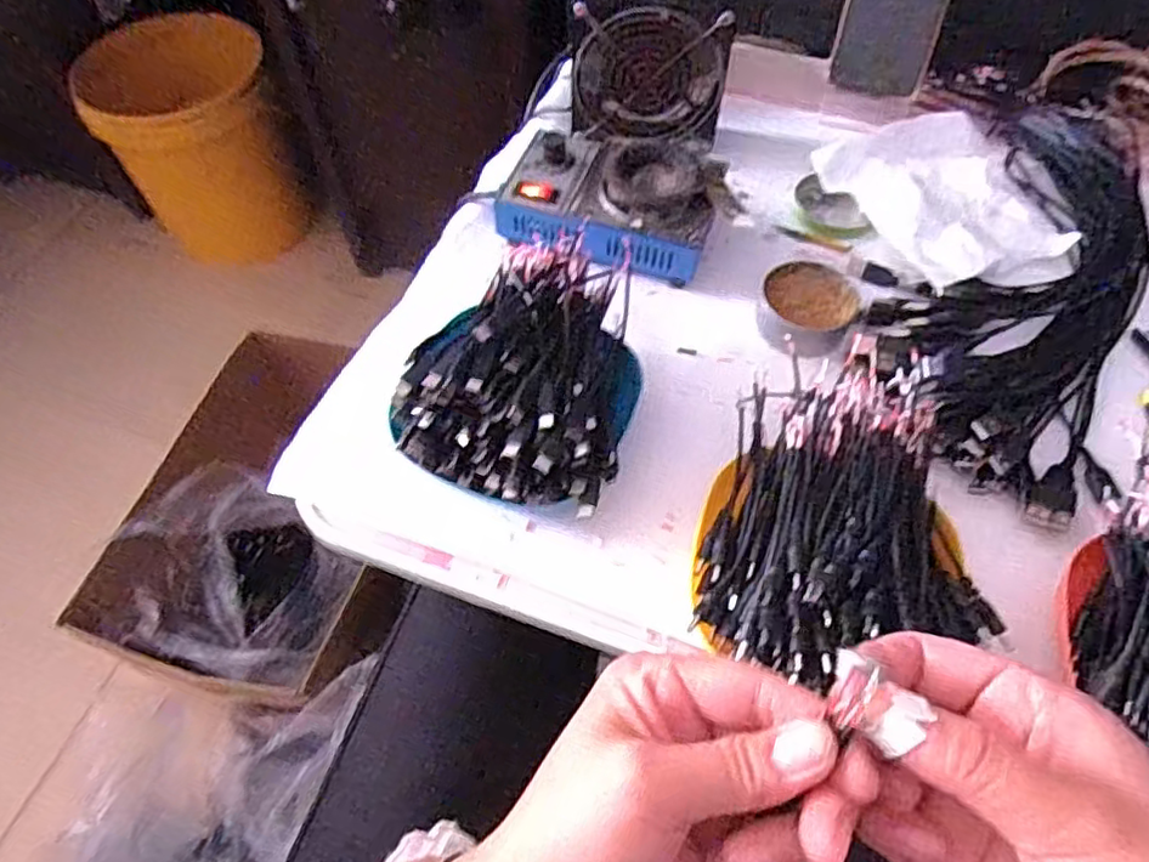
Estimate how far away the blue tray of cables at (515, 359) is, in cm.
45.4
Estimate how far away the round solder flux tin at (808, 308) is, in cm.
51.4
